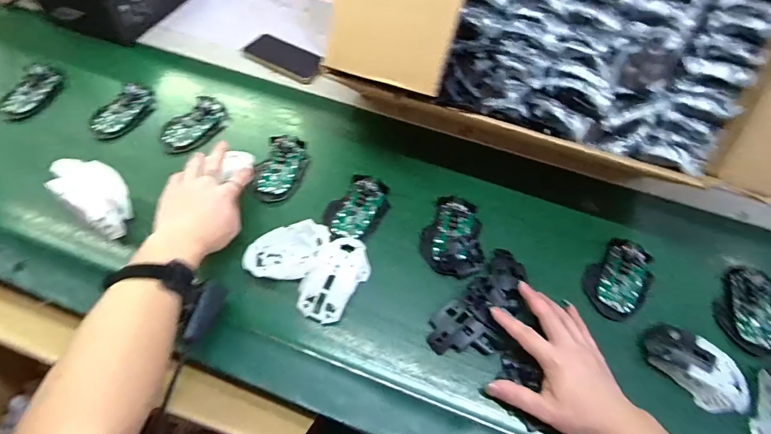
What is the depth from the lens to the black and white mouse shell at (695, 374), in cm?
46.1
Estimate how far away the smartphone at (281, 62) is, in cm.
73.8
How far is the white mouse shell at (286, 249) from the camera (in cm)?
50.5
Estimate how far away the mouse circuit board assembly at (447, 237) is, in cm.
54.7
